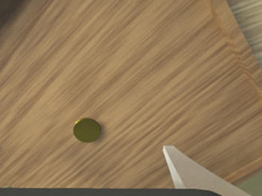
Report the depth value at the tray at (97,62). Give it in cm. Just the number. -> 12.2
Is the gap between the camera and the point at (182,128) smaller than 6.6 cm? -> no
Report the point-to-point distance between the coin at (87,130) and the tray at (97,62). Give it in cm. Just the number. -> 4.9
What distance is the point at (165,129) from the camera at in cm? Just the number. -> 14.3
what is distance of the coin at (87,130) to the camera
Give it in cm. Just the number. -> 13.4
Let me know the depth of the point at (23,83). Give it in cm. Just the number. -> 12.1
